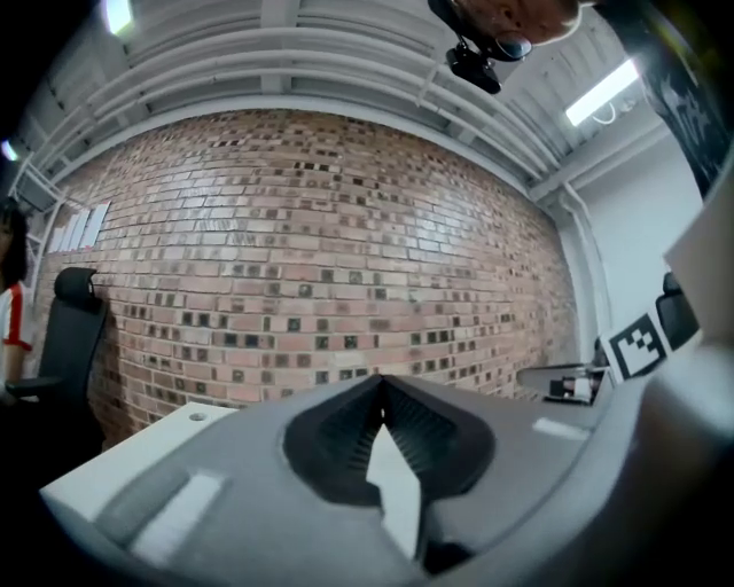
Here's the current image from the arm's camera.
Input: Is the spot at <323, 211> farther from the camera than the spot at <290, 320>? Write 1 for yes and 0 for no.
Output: 1
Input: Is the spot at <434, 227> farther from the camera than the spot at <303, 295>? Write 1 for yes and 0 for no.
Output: 1
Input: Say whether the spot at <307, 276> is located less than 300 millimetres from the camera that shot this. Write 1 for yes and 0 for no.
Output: 0
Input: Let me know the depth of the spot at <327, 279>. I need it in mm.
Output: 589
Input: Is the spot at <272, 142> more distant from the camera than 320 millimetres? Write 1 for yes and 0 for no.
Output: 1
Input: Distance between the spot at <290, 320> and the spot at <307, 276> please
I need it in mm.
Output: 158
